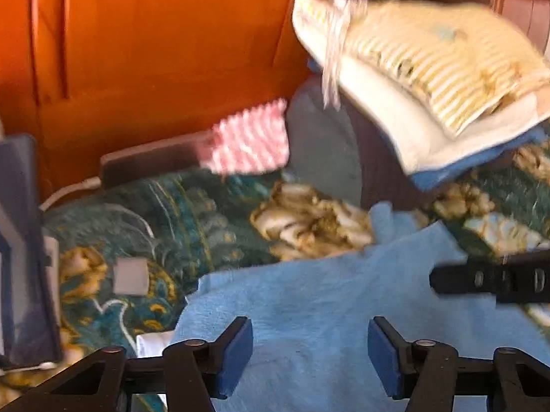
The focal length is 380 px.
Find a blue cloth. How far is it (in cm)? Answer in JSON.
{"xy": [309, 376], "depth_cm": 17.1}
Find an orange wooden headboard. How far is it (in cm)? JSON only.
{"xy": [119, 24], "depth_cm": 28.5}
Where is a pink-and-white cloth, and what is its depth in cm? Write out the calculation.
Pixel: (250, 143)
Edge pixels: (216, 139), (286, 135)
Size in pixels = √((286 − 216)² + (139 − 135)²) = 70 px
Actual size ≈ 9.1 cm
Depth = focal length × actual size ÷ size in pixels = 380 × 9.1 ÷ 70 = 49.4 cm
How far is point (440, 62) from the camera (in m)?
0.332
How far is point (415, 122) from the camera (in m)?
0.348
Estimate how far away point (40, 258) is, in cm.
20.8
